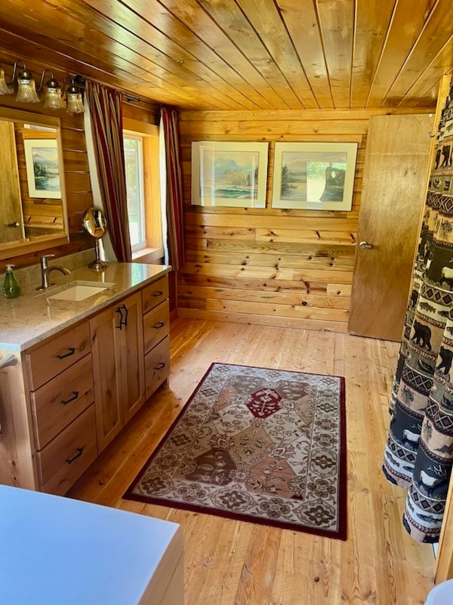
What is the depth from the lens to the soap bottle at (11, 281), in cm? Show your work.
Edges: (7, 264), (13, 298)
Real span across the line of sight ~ 17.1 cm
Apparent span = sqrt((13 - 7)**2 + (298 - 264)**2) = 35 px
Focal length ~ 430 px
Distance from the camera = focal length * real span / apparent span = 430 * 17.1 / 35 = 210.1 cm
